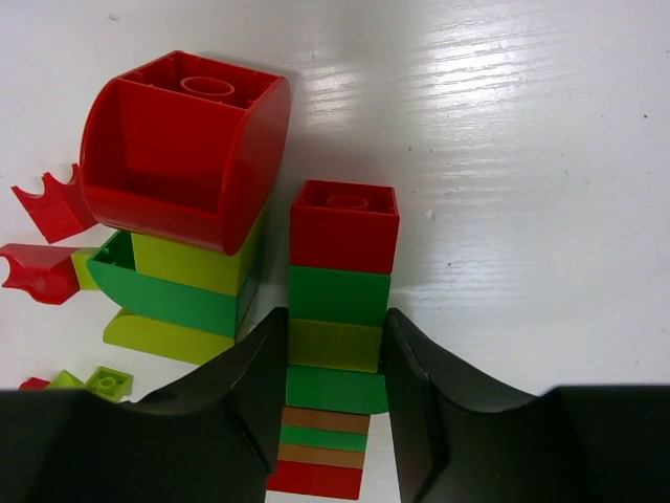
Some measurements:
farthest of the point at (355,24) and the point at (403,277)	the point at (403,277)
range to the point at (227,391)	0.08m
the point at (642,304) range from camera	0.16m
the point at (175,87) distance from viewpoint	0.11m
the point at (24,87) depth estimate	0.14m
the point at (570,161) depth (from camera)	0.14m
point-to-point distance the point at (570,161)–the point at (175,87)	0.13m
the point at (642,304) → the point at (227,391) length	0.16m
